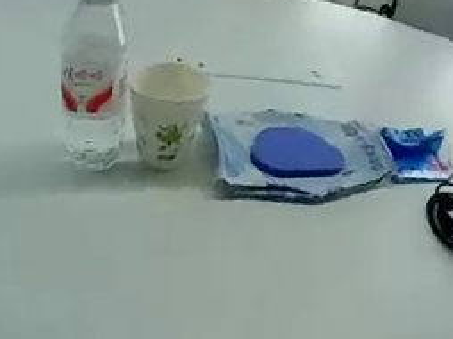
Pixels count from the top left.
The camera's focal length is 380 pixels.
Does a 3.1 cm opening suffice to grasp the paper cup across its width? No.
